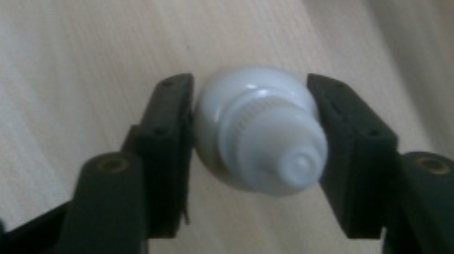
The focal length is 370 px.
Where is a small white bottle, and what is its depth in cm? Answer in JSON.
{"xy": [261, 144], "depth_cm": 7.4}
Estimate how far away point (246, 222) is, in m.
0.140
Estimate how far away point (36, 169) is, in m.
0.135
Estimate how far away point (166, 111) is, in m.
0.085
